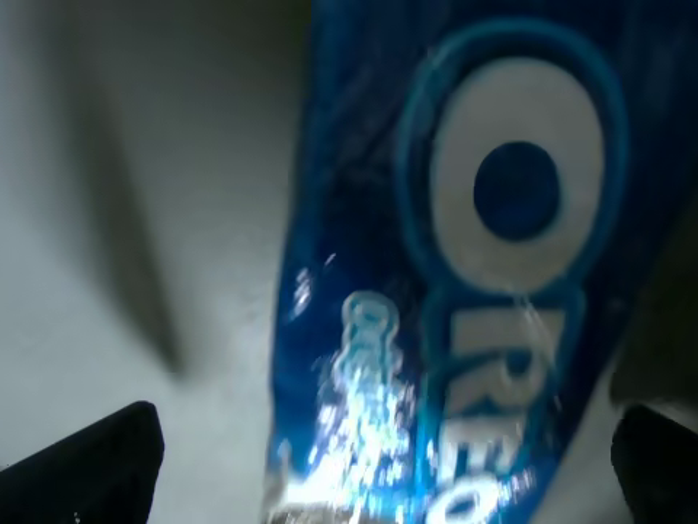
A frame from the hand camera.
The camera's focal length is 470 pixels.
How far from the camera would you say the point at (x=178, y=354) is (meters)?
It's 0.105 meters away.

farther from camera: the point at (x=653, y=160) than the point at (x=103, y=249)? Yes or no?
No

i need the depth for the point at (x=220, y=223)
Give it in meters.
I'd say 0.089 meters.

